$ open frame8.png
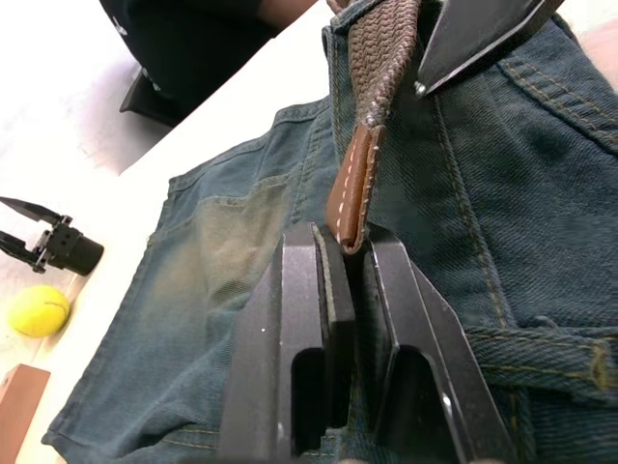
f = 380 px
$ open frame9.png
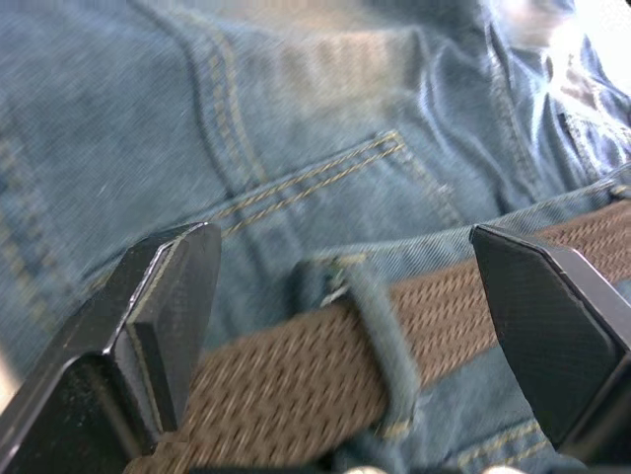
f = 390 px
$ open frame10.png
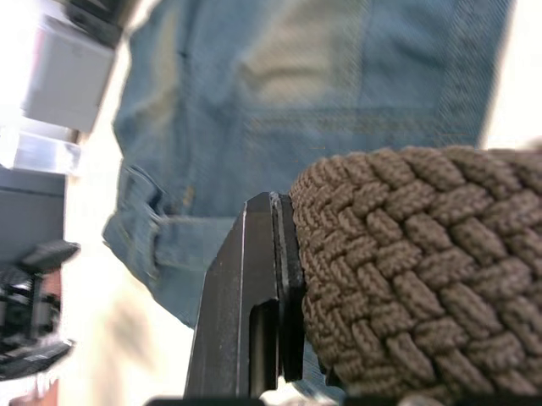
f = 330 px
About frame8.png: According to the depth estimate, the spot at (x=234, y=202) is 12.1 inches from the camera.
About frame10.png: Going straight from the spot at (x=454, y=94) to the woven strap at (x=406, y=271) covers 4.9 inches.
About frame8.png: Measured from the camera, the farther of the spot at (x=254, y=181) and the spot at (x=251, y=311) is the spot at (x=254, y=181).
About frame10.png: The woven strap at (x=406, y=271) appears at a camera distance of 2.2 inches.
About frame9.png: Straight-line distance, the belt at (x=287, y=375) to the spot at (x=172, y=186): 2.8 inches.
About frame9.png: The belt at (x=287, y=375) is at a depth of 3.9 inches.
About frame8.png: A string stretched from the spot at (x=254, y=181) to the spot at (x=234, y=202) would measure 0.9 inches.
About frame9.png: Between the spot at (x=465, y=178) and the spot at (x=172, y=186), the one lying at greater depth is the spot at (x=465, y=178).
